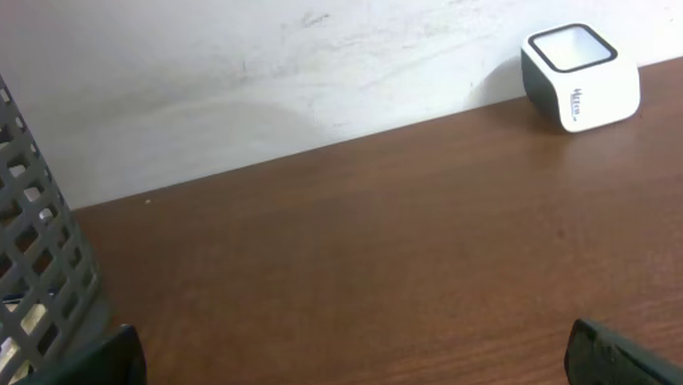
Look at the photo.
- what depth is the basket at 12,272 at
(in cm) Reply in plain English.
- The range from the camera to the basket at 12,272 is 31.4 cm.
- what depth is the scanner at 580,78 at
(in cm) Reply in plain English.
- The range from the camera to the scanner at 580,78 is 45.3 cm.
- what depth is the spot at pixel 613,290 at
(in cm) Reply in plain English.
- The range from the camera to the spot at pixel 613,290 is 28.8 cm.
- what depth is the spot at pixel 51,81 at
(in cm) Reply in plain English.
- The range from the camera to the spot at pixel 51,81 is 60.9 cm.
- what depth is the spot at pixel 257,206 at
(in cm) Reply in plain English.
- The range from the camera to the spot at pixel 257,206 is 54.1 cm.
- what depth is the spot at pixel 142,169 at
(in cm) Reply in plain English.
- The range from the camera to the spot at pixel 142,169 is 67.8 cm.
